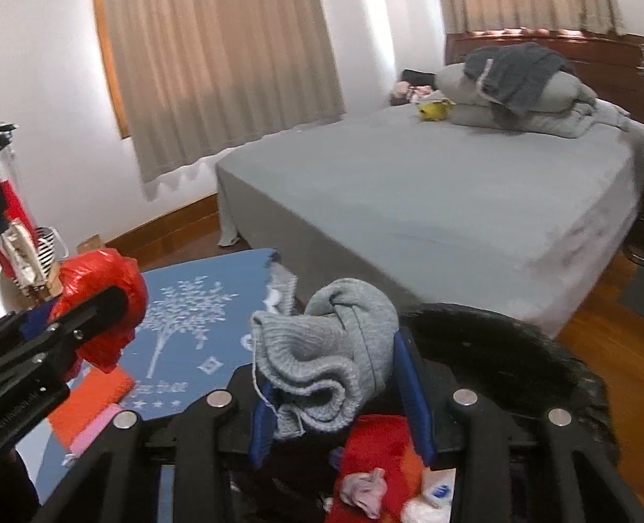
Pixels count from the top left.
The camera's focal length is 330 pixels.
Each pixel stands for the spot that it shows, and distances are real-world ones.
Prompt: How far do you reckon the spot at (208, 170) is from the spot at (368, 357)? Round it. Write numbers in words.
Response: eight feet

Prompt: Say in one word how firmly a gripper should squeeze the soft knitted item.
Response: Gently

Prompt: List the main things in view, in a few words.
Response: Bed, curtains, pillows, knitted item, black bag, blue mat

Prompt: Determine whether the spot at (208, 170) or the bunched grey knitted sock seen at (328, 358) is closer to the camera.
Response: the bunched grey knitted sock seen at (328, 358)

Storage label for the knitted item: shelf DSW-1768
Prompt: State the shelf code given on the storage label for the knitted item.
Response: Shelf DSW-1768

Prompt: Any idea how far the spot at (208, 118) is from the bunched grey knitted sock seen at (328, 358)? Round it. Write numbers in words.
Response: eight feet

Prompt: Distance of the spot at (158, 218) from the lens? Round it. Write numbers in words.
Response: seven feet

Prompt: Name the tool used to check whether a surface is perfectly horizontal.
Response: A spirit level

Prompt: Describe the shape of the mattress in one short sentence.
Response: The mattress is a flat, rectangular slab.

